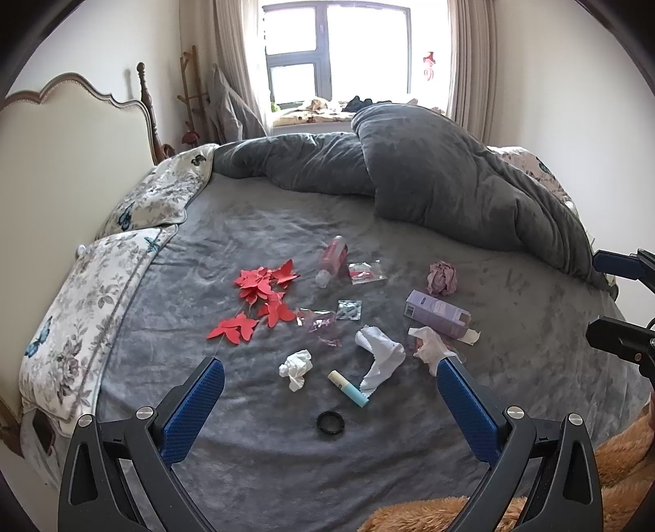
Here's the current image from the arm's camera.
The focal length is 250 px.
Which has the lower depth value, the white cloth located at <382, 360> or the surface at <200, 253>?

the white cloth located at <382, 360>

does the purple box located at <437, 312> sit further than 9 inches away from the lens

yes

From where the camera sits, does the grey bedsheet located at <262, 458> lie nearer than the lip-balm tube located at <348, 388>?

yes

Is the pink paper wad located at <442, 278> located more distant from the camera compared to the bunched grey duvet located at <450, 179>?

no

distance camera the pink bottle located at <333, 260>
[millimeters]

506 millimeters

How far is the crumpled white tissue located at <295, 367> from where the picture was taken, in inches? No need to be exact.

14 inches

